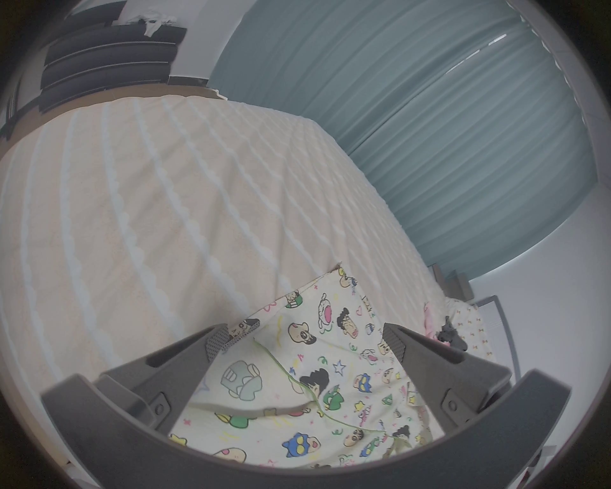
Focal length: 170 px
The spot at pixel (263, 174) appears at a camera distance of 33.7 centimeters.
Of the spot at pixel (424, 176) and the spot at pixel (345, 181), the one farther from the camera is the spot at pixel (424, 176).
Comparing how far the spot at pixel (264, 319) and the spot at pixel (366, 361) are from the camera, the farther is the spot at pixel (366, 361).
Comparing the spot at pixel (268, 282) with the spot at pixel (252, 373), the object at greater depth is the spot at pixel (268, 282).
